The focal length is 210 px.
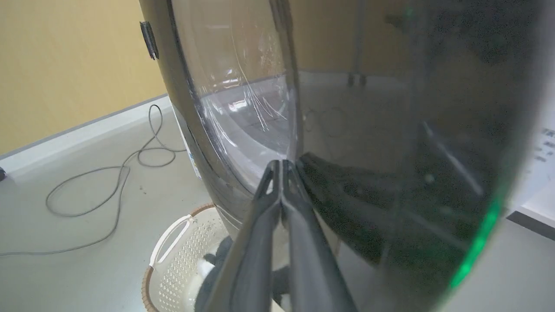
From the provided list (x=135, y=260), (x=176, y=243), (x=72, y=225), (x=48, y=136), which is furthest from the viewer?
(x=48, y=136)

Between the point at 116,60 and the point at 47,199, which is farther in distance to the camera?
the point at 116,60

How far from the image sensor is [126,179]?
74.7cm

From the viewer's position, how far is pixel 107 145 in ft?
2.901

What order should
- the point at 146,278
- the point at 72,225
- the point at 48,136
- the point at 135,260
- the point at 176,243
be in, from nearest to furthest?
the point at 146,278 → the point at 176,243 → the point at 135,260 → the point at 72,225 → the point at 48,136

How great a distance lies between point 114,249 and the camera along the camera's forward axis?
22.08 inches

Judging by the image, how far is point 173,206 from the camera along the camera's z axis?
0.666 metres

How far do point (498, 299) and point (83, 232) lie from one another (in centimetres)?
111.4

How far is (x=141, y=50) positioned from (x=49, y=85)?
13.97 inches

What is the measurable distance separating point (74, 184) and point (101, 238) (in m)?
0.290

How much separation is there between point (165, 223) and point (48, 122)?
2.117ft

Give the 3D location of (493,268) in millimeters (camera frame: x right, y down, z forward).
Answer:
(573, 301, 532)

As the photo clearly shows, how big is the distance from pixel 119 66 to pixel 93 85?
0.409 feet

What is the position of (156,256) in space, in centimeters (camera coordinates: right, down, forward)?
(-22.4, 18.8, 38.7)

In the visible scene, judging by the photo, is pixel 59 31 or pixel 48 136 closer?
pixel 59 31

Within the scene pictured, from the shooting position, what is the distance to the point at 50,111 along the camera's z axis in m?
0.755

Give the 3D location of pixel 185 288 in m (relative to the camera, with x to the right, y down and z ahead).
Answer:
(-0.206, 0.301, 0.469)

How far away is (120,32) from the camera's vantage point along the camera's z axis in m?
0.816

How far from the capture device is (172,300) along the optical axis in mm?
415

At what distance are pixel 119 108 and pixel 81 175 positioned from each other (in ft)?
1.107

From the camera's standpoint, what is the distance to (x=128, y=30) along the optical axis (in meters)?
0.830

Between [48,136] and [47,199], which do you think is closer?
[47,199]

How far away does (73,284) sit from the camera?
0.489 m
